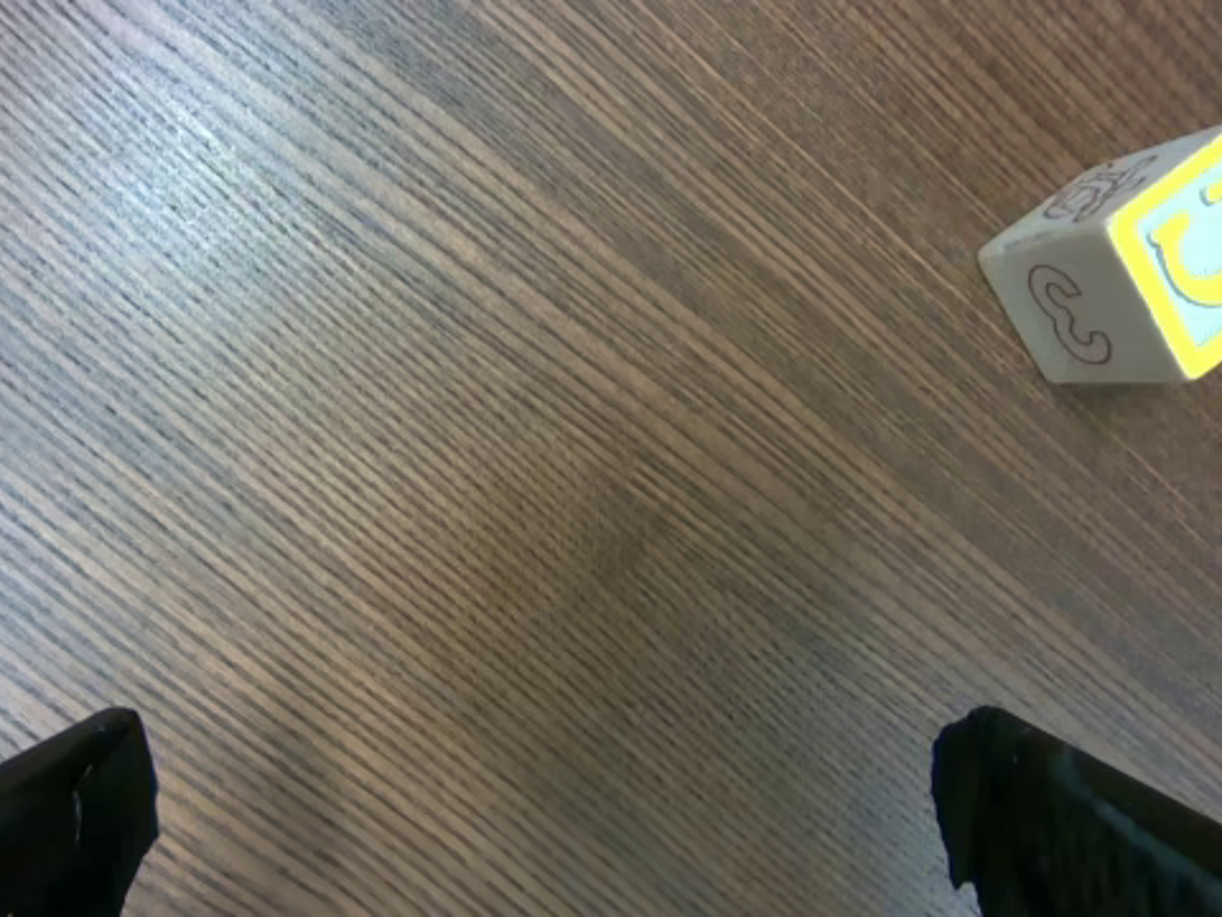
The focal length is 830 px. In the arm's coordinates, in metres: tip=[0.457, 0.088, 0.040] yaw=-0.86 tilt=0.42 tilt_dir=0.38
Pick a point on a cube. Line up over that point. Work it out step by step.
Cube: at (1159, 258)
Going straight down, the gripper lands at: (513, 633)
Error right in the image ≈ 0.095 m
Error up in the image ≈ 0.063 m
Image right, in the arm's axes = (cos(yaw), sin(yaw)) = (cos(-0.86), sin(-0.86)) = (0.652, -0.758)
Image up, in the arm's axes = (-sin(yaw), cos(yaw)) = (0.758, 0.652)
Move = error right * image right + error up * image up = 0.095 * (0.652, -0.758) + 0.063 * (0.758, 0.652) = (0.110, -0.031) m
Target = tip + move = (0.457, 0.088) + (0.110, -0.031) = (0.567, 0.057) m
Length of the move = sqrt(0.110^2 + (-0.031)^2) = 0.114 m
Lined up to begin with (within 0.02 m)? 0.114 >= 0.02, so no
